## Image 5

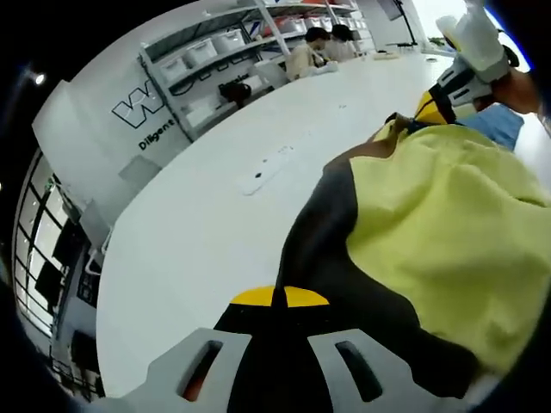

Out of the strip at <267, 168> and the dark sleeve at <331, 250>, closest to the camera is the dark sleeve.
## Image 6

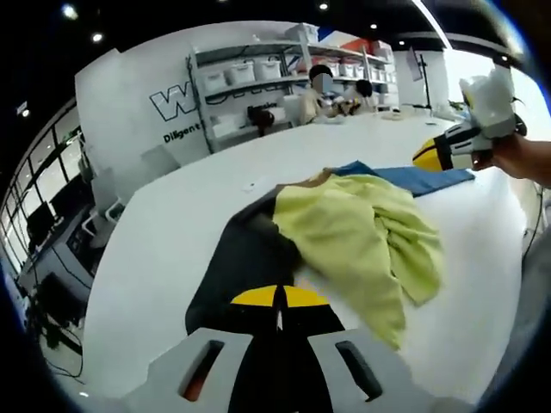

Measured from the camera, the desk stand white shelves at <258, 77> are 183.6 cm away.
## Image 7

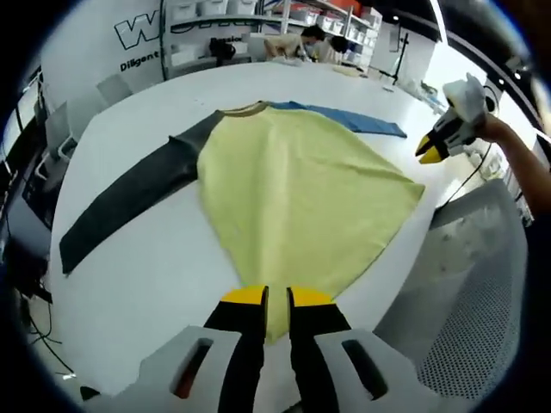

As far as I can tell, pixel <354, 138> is 34.9 cm from the camera.
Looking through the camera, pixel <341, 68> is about 107.3 cm away.
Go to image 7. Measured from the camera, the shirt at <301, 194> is 24.7 cm away.
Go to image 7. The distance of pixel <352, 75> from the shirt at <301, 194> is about 128.1 cm.
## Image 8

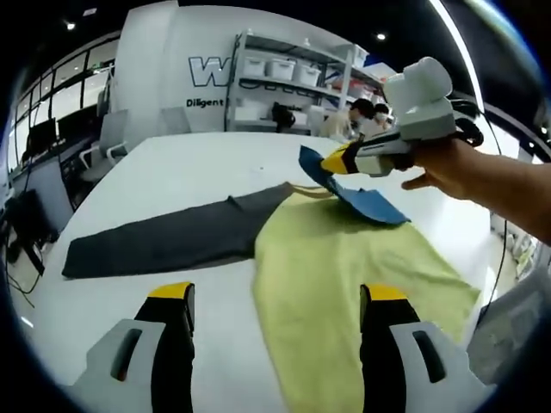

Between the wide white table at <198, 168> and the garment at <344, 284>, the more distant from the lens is the wide white table.
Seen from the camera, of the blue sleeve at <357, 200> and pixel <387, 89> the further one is the blue sleeve at <357, 200>.
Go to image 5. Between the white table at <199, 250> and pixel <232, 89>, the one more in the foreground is the white table at <199, 250>.
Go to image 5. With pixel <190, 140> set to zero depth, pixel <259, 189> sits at -181.7 cm.
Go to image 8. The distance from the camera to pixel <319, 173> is 26.3 cm.
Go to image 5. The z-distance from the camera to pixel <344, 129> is 24.2 cm.
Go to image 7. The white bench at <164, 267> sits 16.7 cm from the camera.
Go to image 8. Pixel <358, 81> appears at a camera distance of 270.3 cm.
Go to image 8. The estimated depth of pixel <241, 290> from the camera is 17.6 cm.
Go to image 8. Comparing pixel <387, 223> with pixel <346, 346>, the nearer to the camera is pixel <346, 346>.
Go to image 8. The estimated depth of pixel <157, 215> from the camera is 25.5 cm.
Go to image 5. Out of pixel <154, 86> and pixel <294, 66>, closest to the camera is pixel <294, 66>.
